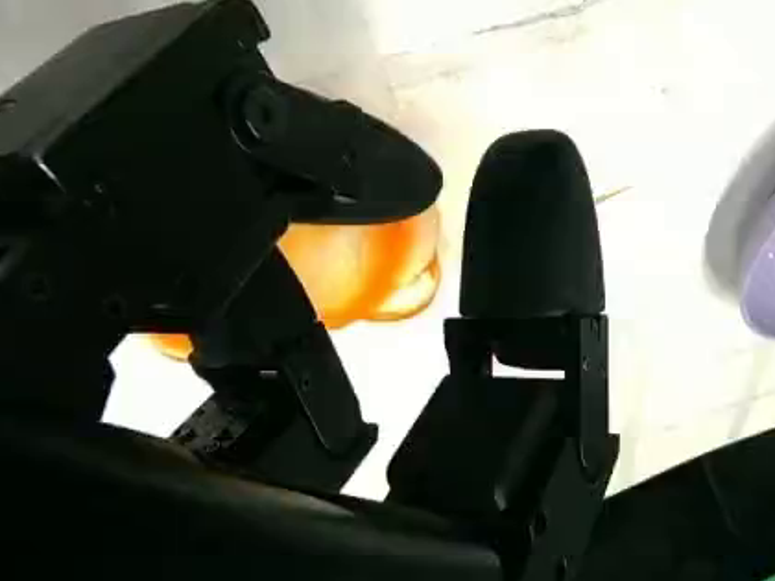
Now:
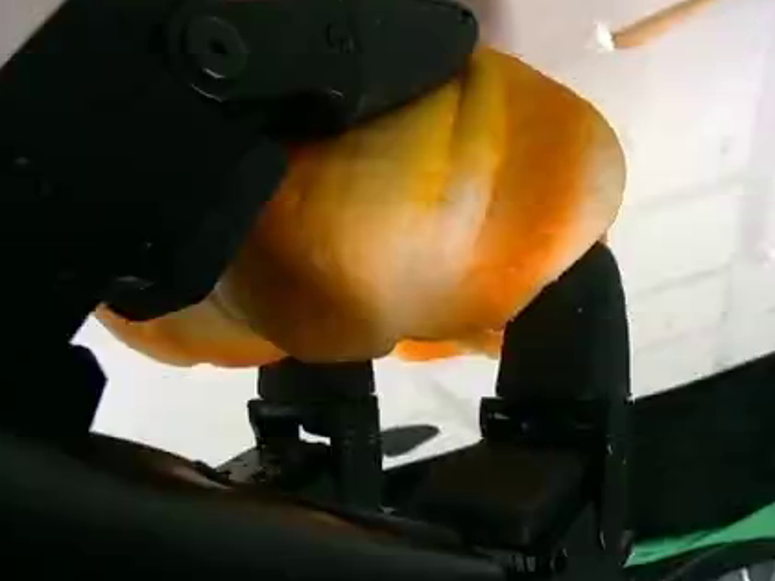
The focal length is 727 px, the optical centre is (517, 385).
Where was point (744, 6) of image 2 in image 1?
[609, 208]
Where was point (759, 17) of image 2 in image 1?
[619, 214]
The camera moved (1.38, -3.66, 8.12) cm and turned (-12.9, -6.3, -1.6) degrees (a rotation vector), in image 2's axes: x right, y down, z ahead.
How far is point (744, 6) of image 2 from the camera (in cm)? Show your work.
Match in image 1: (609, 208)
Lens distortion: small
With the camera's turn undone = (609, 208) rotated by (12.9, 6.3, 1.6) degrees = (712, 19)
Shift in x = 712 - 744 = -32 px
Pixels from centre = 712 - 517 = 195 px
Depth = (focal length × move right - pixels from centre × move ahead) / shift = (727 × 1.38 - 195 × 8.12) / (-32) = (1003.26 - 1583.4) / (-32) = -580.14 / (-32) = 18.1 cm
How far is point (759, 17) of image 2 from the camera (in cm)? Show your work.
Match in image 1: (619, 214)
Lens distortion: small
With the camera's turn undone = (619, 214) rotated by (12.9, 6.3, 1.6) degrees = (723, 26)
Shift in x = 723 - 759 = -36 px
Pixels from centre = 723 - 517 = 206 px
Depth = (focal length × move right - pixels from centre × move ahead) / shift = (727 × 1.38 - 206 × 8.12) / (-36) = (1003.26 - 1672.72) / (-36) = -669.46 / (-36) = 18.6 cm
